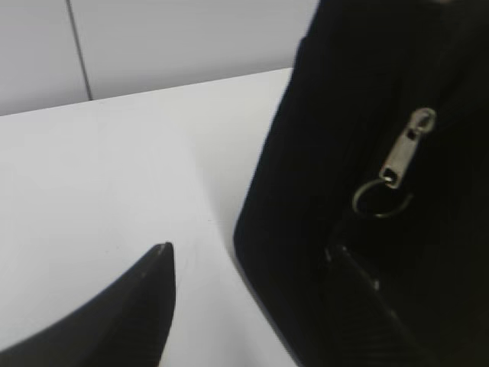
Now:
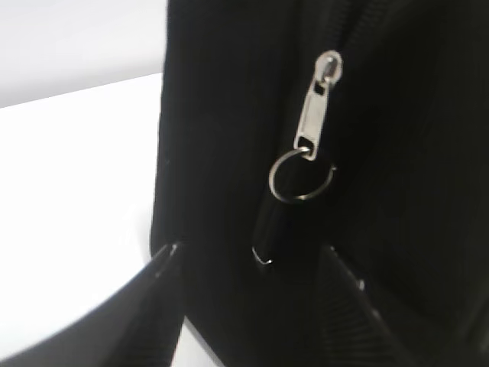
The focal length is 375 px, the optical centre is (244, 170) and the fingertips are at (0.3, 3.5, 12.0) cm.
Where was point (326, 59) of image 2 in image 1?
[422, 113]
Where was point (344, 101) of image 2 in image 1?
[429, 148]
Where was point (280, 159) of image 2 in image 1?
[366, 185]
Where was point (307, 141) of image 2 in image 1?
[392, 173]
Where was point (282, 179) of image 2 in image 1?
[364, 200]
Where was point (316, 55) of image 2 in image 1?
[414, 109]
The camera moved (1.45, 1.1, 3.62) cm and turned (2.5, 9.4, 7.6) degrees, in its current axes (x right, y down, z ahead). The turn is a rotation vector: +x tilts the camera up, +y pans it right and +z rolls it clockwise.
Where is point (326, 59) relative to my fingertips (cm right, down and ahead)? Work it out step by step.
In image 1: (422, 113)
Lens distortion: small
Corrected for the turn = (422, 113) rotated by (-2.5, -9.4, -7.6) degrees = (343, 115)
Shift in y = 115 - 59 = 56 px
Pixels from centre = 115 - 170 = -55 px
Depth = (focal length * move down - pixels from centre * move ahead) / shift = (375 * 1.1 - (-55) * 3.62) / 56 = (412.5 - (-199.1)) / 56 = 611.6 / 56 = 10.9 cm
Right of the camera = (x - centre x) * depth / focal length = (326 - 244) * 10.9 / 375 = 2.4 cm
Down from the camera = (y - centre y) * depth / focal length = (59 - 170) * 10.9 / 375 = -3.2 cm
From the fingertips = (right, down, depth) - fingertips = (2.4, -3.2, 10.9) - (0.3, 3.5, 12.0) = (2.1, -6.7, -1.1) cm
Would closing now pinch that exact spot? no
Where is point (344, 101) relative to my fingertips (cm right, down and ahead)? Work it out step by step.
In image 1: (429, 148)
Lens distortion: small
Corrected for the turn = (429, 148) rotated by (-2.5, -9.4, -7.6) degrees = (354, 146)
Shift in y = 146 - 101 = 45 px
Pixels from centre = 146 - 170 = -24 px
Depth = (focal length * move down - pixels from centre * move ahead) / shift = (375 * 1.1 - (-24) * 3.62) / 45 = (412.5 - (-86.88)) / 45 = 499.38 / 45 = 11.1 cm
Right of the camera = (x - centre x) * depth / focal length = (344 - 244) * 11.1 / 375 = 3.0 cm
Down from the camera = (y - centre y) * depth / focal length = (101 - 170) * 11.1 / 375 = -2.0 cm
From the fingertips = (right, down, depth) - fingertips = (3.0, -2.0, 11.1) - (0.3, 3.5, 12.0) = (2.7, -5.5, -0.9) cm
Would closing now pinch that exact spot? no
